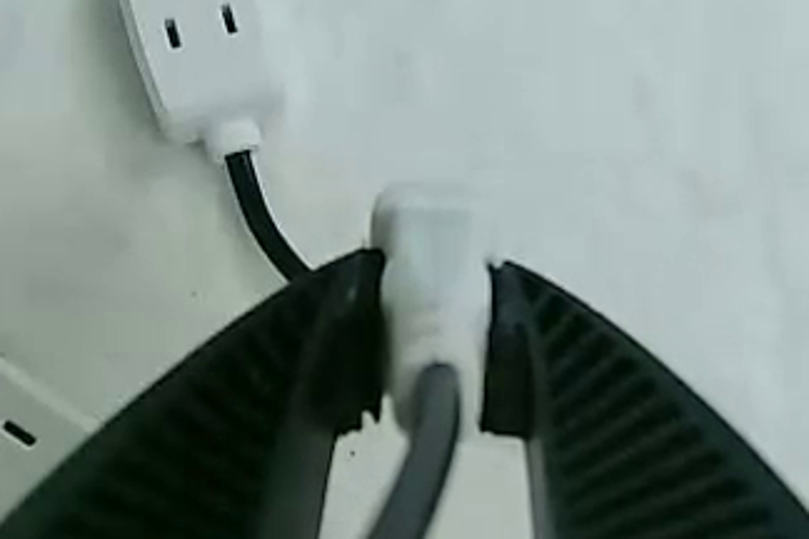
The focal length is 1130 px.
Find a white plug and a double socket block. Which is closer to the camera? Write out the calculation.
White plug: at (423, 238), depth ≈ 13.5 cm
Double socket block: at (188, 23), depth ≈ 23.8 cm
Comparison: 13.5 < 23.8
Answer: white plug
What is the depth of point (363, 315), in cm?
12.8
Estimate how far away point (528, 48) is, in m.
0.26
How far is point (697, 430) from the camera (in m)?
0.10
